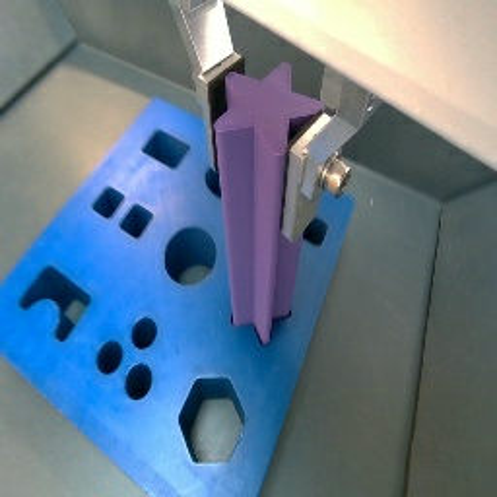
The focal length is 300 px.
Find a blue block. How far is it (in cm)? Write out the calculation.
Location: (101, 315)
Edges: (42, 237), (298, 371)
Span in pixels = √((298 − 42)² + (371 − 237)²) = 289 px
True span ≈ 22.5 cm
Distance = focal length × true span ÷ span in pixels = 300 × 22.5 ÷ 289 = 23.4 cm
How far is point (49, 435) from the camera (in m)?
0.24
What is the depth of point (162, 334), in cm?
22.2
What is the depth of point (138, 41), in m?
0.40
